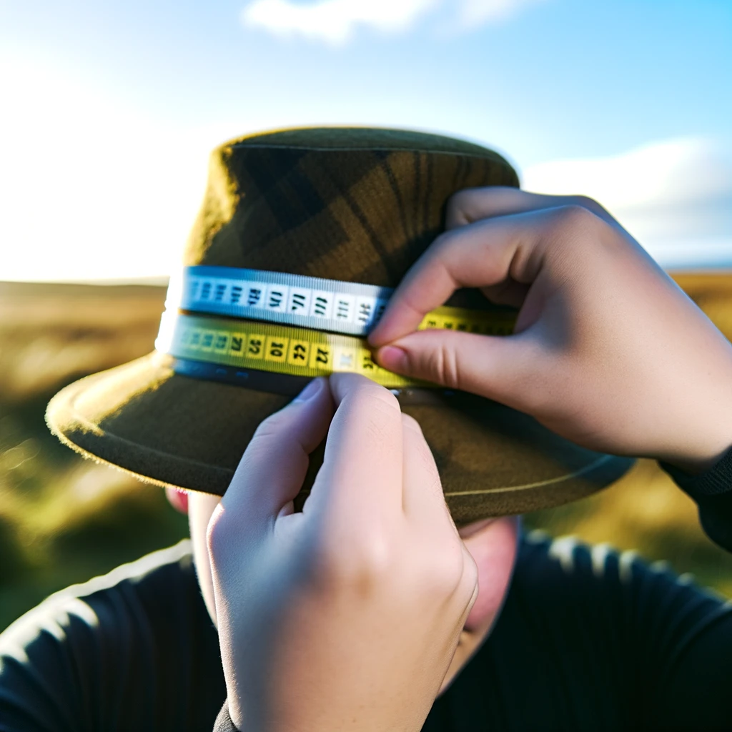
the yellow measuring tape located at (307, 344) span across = 0.9 in
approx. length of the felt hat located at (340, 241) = 11.7 in
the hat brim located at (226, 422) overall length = 12.1 in
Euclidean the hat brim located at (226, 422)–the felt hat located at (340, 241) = 4.3 in
